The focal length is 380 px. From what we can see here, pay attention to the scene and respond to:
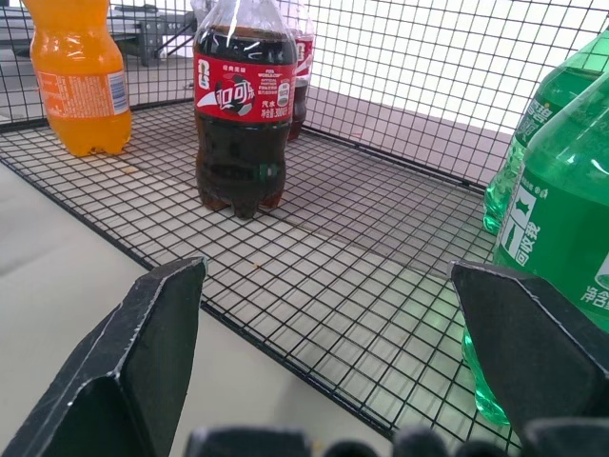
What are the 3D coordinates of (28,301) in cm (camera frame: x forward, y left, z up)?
(17.8, 12.9, -3.3)

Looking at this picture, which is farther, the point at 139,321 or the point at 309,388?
the point at 309,388

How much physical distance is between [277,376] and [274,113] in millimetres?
149

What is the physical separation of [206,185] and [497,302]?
206 millimetres

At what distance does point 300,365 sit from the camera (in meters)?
0.17

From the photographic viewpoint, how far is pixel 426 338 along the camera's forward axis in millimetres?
186

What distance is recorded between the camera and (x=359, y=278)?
8.67 inches

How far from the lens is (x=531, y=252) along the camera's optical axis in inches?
4.67

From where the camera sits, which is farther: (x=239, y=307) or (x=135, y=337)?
(x=239, y=307)

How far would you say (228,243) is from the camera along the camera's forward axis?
0.24 meters

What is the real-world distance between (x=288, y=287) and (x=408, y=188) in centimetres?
17.5

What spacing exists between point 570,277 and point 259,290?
138 millimetres

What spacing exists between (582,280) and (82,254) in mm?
229

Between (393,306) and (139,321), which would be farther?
(393,306)

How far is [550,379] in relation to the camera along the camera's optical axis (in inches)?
2.64

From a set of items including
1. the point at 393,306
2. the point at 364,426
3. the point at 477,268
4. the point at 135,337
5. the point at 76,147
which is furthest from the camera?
the point at 76,147

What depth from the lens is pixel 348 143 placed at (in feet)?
1.32

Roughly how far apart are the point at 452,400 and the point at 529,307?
0.344 feet

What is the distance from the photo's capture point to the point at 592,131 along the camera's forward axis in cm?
10.7

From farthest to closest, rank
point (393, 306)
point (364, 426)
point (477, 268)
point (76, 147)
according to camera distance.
point (76, 147) > point (393, 306) > point (364, 426) > point (477, 268)

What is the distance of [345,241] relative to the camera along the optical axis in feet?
0.82

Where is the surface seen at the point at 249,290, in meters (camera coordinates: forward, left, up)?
(0.201, 0.027, -0.032)

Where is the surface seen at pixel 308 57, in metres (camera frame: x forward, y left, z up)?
(0.363, -0.008, 0.167)
